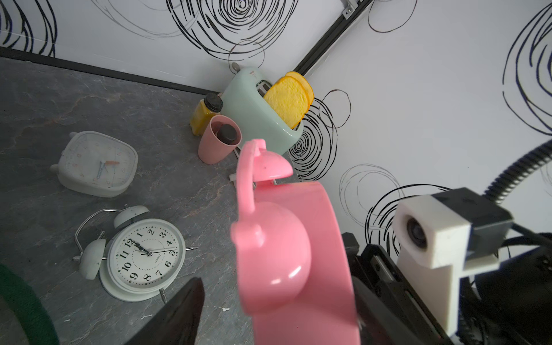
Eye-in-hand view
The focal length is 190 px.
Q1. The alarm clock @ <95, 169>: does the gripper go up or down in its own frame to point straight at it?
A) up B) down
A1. B)

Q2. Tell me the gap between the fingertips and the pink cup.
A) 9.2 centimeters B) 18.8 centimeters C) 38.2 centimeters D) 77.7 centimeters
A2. C)

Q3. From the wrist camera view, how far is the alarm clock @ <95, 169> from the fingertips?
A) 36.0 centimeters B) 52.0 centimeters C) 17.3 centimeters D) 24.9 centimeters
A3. A)

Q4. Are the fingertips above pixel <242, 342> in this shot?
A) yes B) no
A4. A)

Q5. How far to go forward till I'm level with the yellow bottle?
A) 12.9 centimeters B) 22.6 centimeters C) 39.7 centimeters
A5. C)

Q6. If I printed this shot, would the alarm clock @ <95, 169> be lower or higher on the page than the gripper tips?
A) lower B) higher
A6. B)

